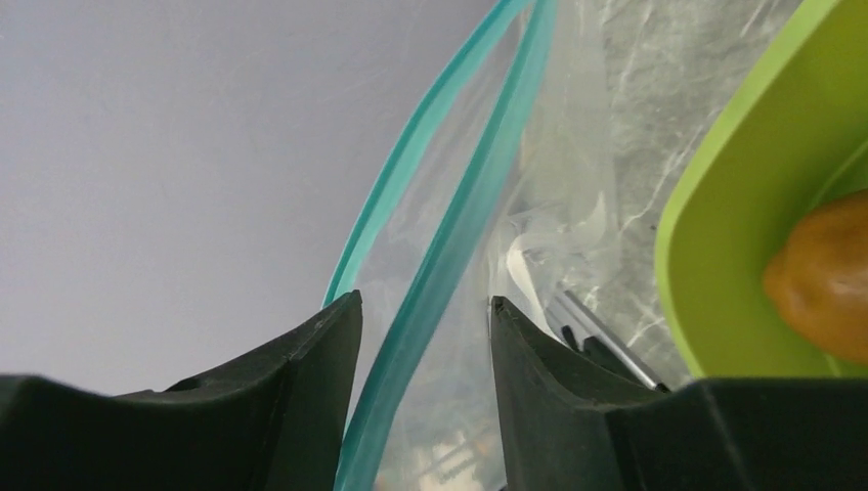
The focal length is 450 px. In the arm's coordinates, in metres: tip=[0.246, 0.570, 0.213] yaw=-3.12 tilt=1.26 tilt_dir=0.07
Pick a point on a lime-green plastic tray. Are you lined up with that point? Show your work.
Lime-green plastic tray: pixel (782, 158)
Spot straight below the gripper: (792, 197)
Error right in the image ≈ -0.007 m
Error up in the image ≈ 0.019 m
Image right, in the arm's axes = (cos(yaw), sin(yaw)) = (cos(-3.12), sin(-3.12)) = (-1.000, -0.022)
Image up, in the arm's axes = (-sin(yaw), cos(yaw)) = (0.022, -1.000)
Move = error right · image right + error up · image up = -0.007 · (-1.000, -0.022) + 0.019 · (0.022, -1.000) = (0.007, -0.019) m
Goal = tip + move = (0.246, 0.570) + (0.007, -0.019) = (0.253, 0.551) m
Length of the move = √(0.007² + (-0.019)²) = 0.02025 m
Lined up (within 0.02 m)? 0.02025 ≥ 0.02, so no
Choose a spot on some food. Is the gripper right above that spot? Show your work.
Food: pixel (815, 276)
Spot straight below the gripper: (792, 197)
Error right in the image ≈ 0.032 m
Error up in the image ≈ -0.004 m
Image right, in the arm's axes = (cos(yaw), sin(yaw)) = (cos(-3.12), sin(-3.12)) = (-1.000, -0.022)
Image up, in the arm's axes = (-sin(yaw), cos(yaw)) = (0.022, -1.000)
Move = error right · image right + error up · image up = 0.032 · (-1.000, -0.022) + (-0.004) · (0.022, -1.000) = (-0.032, 0.003) m
Goal = tip + move = (0.246, 0.570) + (-0.032, 0.003) = (0.214, 0.573) m
Length of the move = √((-0.032)² + 0.003²) = 0.032 m
Lined up (within 0.02 m)? 0.032 ≥ 0.02, so no
